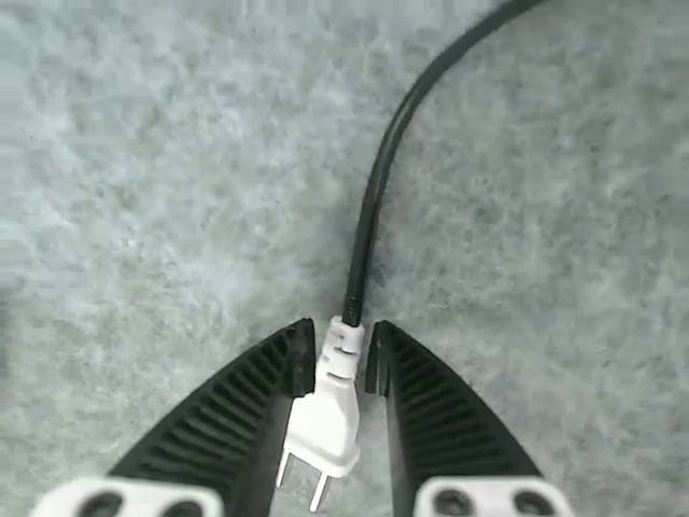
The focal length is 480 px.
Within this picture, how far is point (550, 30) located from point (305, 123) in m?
0.056

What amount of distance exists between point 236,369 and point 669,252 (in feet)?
0.352

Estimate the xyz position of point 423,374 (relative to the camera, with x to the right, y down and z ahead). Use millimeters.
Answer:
(15, 25, 105)

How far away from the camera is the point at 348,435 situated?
13.0 centimetres

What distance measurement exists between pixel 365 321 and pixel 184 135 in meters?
0.063

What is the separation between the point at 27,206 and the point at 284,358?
0.073m

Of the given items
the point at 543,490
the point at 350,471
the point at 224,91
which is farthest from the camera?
the point at 350,471

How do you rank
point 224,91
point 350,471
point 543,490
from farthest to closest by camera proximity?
point 350,471
point 224,91
point 543,490

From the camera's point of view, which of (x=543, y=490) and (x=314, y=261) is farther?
(x=314, y=261)

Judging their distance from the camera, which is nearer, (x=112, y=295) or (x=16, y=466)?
(x=112, y=295)

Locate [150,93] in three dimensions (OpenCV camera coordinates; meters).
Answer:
(-0.046, -0.037, 0.108)

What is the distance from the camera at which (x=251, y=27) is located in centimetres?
10.3

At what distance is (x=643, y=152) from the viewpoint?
0.368ft

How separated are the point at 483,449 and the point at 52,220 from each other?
4.37 inches

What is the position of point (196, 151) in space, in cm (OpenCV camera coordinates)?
(-3.7, -2.5, 11.3)

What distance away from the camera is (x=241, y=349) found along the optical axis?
13.2 cm

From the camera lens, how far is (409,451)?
0.085 meters

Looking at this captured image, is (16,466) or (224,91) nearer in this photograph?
(224,91)

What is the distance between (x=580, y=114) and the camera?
10.9 cm

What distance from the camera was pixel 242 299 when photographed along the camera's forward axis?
0.414ft

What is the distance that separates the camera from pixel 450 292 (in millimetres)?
125

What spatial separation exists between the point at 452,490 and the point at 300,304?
2.52 inches

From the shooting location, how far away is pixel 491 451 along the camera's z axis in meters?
0.085
